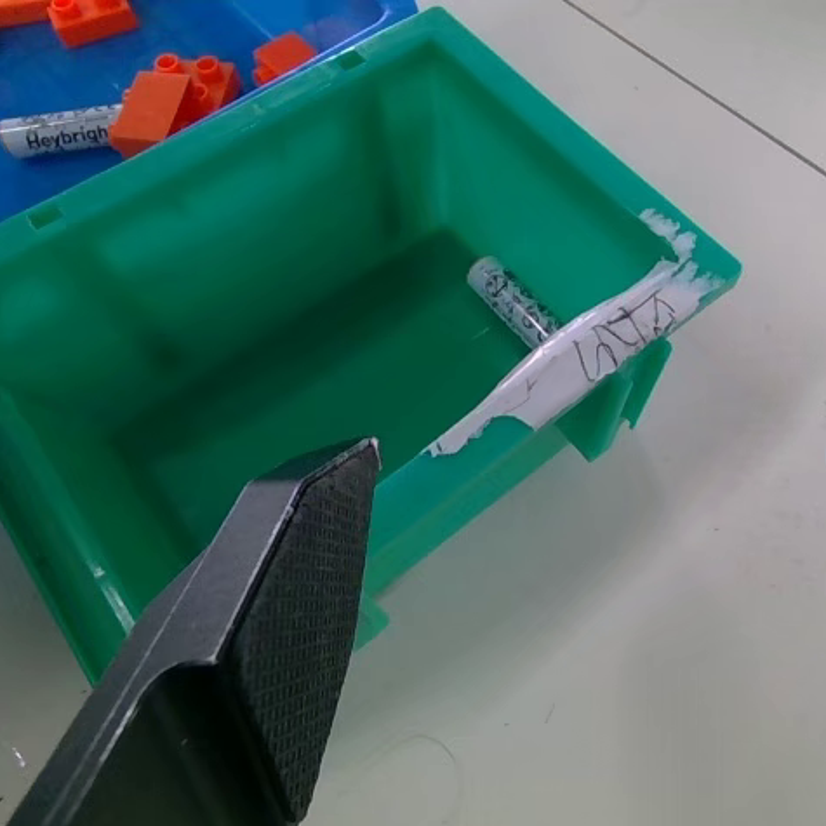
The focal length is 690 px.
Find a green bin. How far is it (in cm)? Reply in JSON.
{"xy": [393, 178], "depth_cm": 23.5}
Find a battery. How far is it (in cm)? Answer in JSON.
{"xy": [61, 131], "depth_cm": 26.4}
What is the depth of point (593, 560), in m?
0.210
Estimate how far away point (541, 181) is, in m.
0.202
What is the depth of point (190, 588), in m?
0.063
